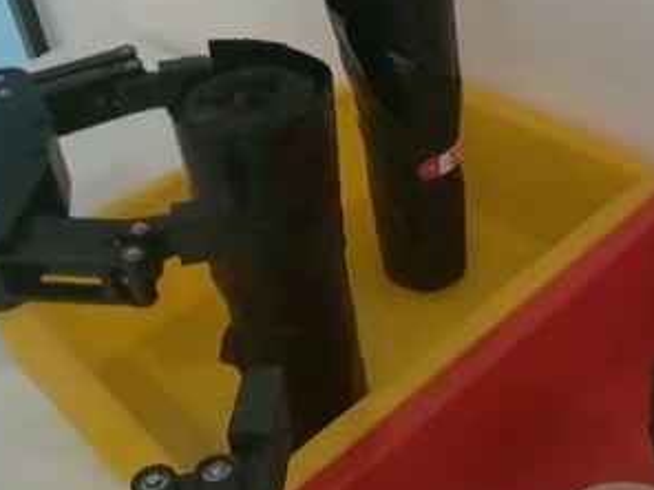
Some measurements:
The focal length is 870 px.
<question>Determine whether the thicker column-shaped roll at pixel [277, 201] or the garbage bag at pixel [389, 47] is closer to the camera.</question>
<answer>Going with the thicker column-shaped roll.</answer>
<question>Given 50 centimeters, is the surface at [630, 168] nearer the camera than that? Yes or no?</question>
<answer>Yes.</answer>
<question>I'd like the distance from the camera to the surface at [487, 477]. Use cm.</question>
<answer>Depth: 31.7 centimeters.</answer>
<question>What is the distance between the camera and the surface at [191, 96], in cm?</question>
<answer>Roughly 26.7 centimeters from the viewpoint.</answer>
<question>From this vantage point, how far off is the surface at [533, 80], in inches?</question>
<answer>I'd estimate 16.0 inches.</answer>
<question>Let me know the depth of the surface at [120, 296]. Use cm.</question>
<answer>The depth is 24.3 centimeters.</answer>
